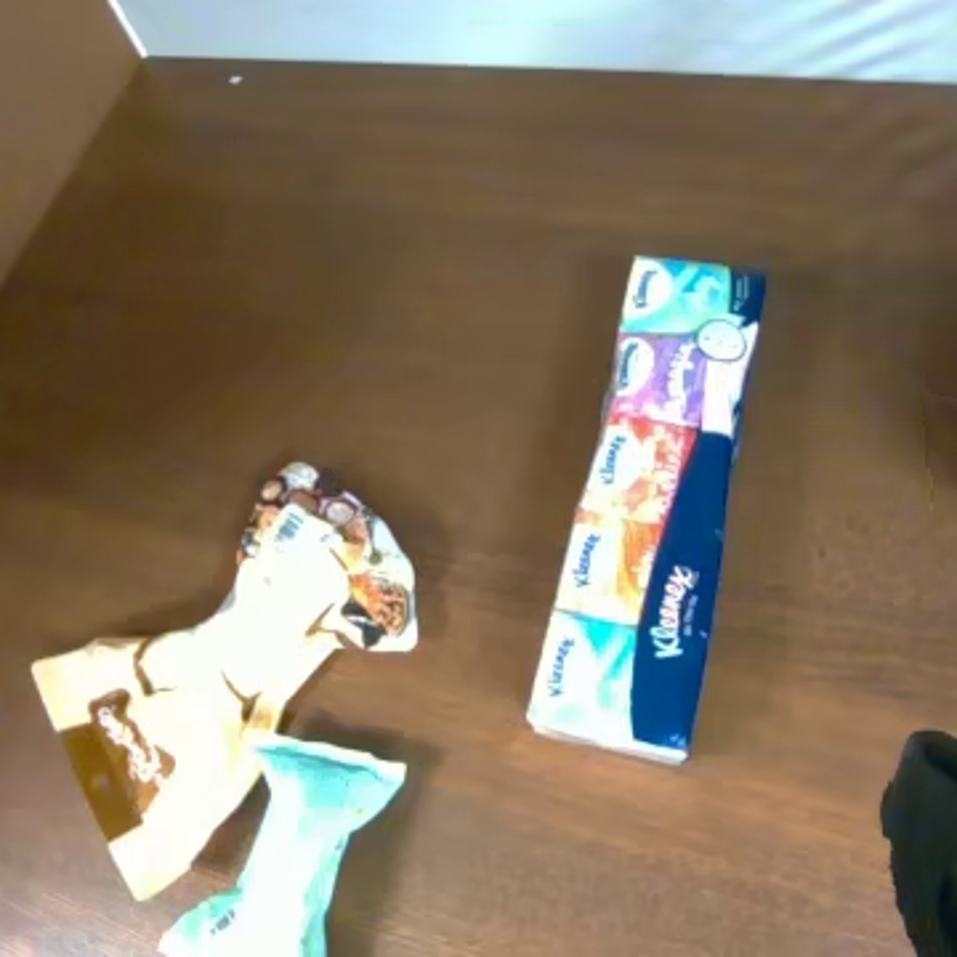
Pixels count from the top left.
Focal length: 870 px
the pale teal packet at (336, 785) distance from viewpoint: 42.9 centimetres
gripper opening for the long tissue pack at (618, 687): 7.0 centimetres
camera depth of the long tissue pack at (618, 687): 39.3 centimetres
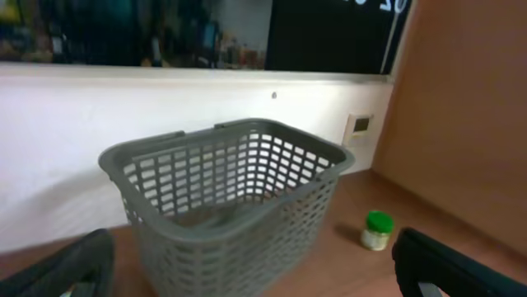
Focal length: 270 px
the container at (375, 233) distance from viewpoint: 68.9 centimetres
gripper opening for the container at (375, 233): 5.9 centimetres
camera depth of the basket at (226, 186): 69.2 centimetres
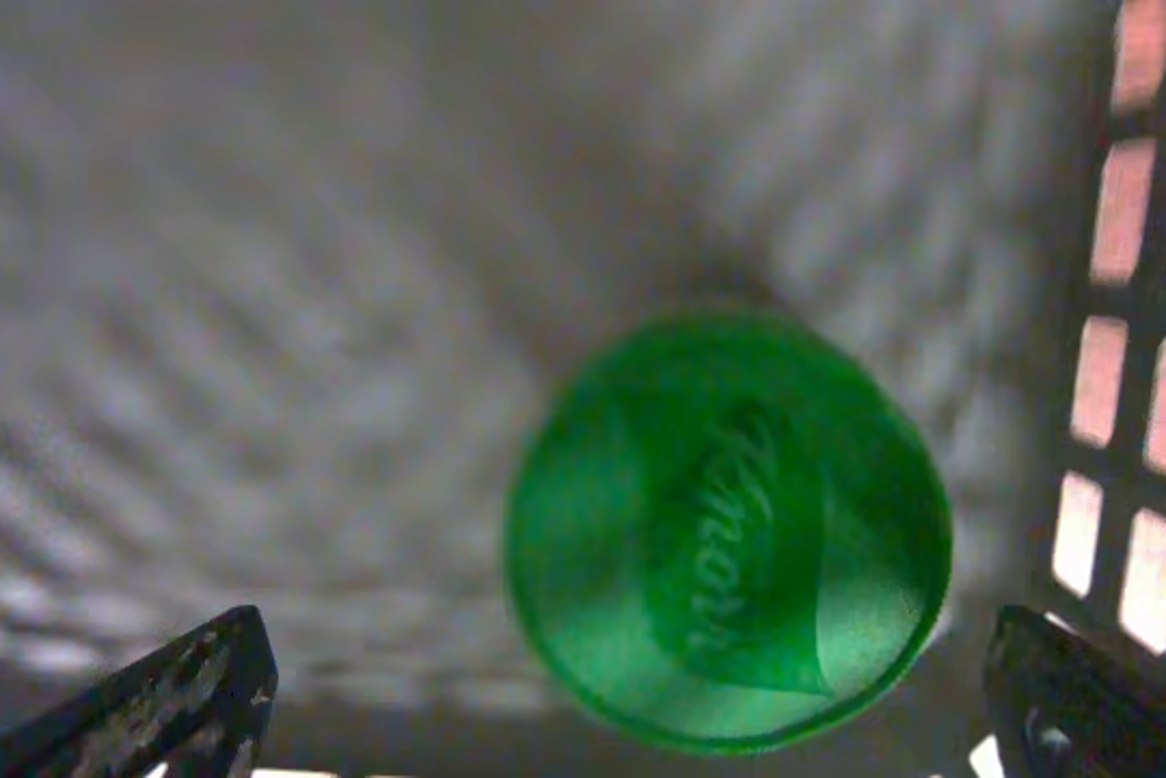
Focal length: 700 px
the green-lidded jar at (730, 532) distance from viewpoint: 10.0 centimetres
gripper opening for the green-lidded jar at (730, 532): 6.3 centimetres
